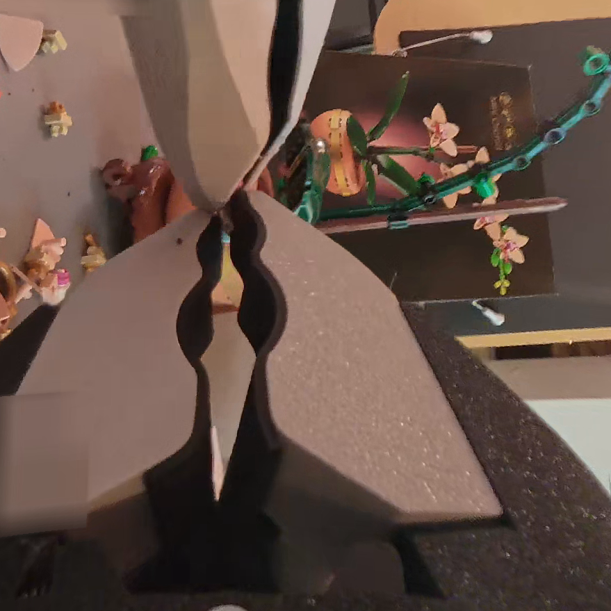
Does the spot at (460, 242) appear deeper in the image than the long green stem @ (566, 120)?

yes

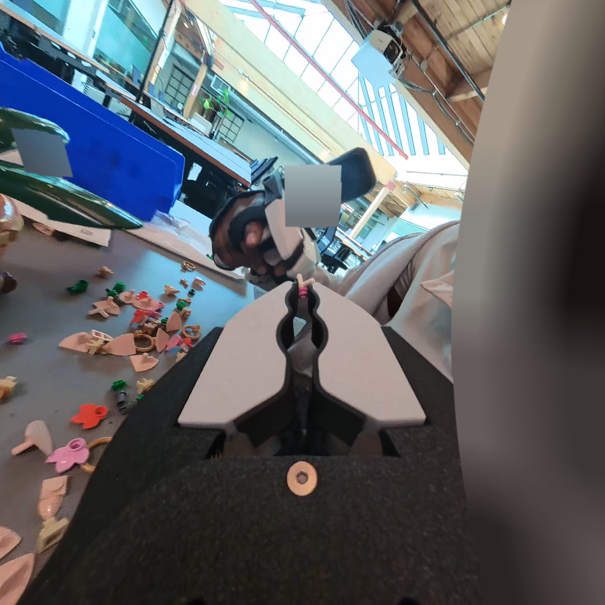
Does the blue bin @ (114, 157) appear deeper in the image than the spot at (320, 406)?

yes

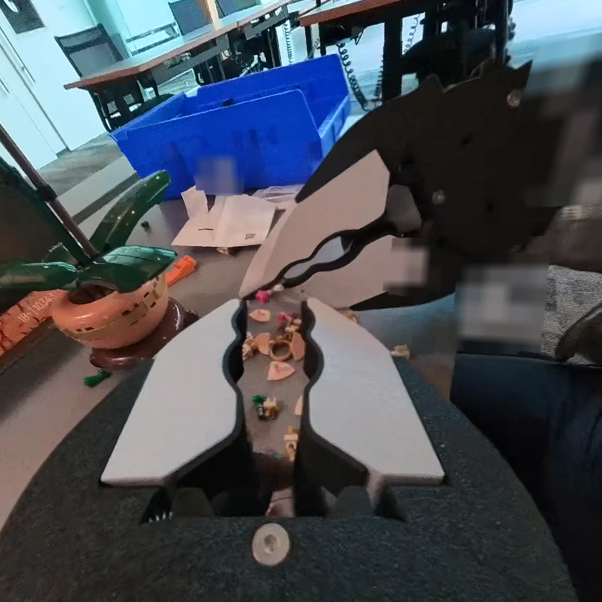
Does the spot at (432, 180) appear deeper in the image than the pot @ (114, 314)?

no

